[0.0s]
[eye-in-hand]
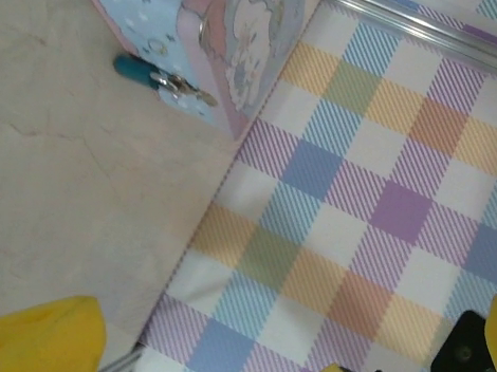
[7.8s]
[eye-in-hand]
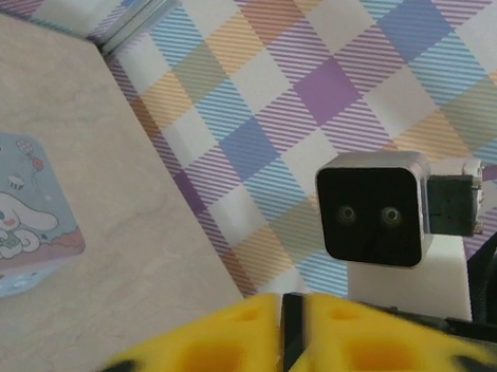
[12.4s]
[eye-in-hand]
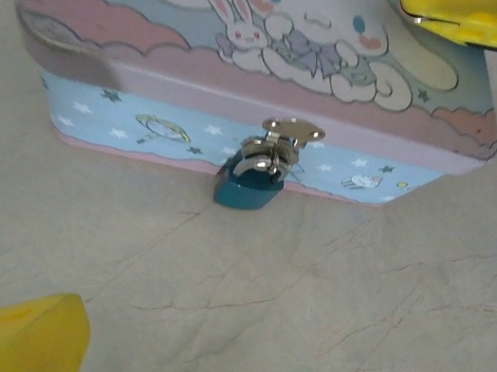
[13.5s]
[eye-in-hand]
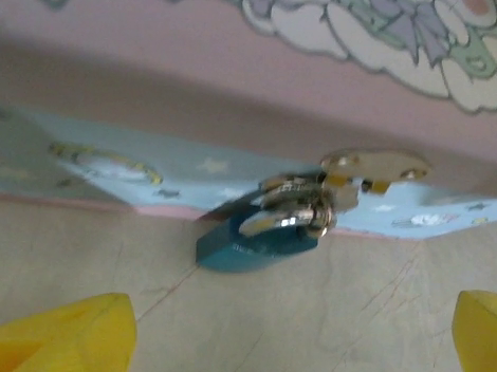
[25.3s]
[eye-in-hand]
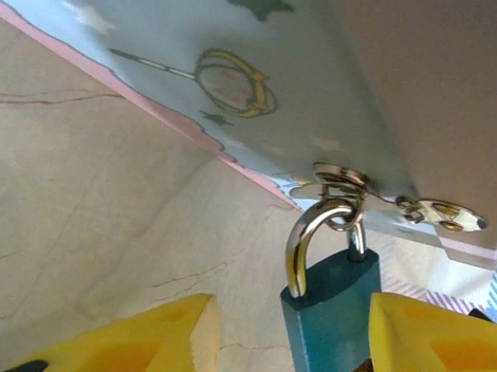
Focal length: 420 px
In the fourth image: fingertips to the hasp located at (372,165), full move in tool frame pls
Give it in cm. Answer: 1.4 to the right; 3.9 up; 0.3 back
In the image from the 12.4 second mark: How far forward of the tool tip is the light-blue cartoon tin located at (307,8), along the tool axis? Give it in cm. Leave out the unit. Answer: 9.2
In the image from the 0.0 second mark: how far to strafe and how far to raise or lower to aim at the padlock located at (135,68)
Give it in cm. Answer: 10.1 to the left; 0.6 up
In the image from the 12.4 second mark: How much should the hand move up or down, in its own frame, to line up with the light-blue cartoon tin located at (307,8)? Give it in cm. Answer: 5.5 up
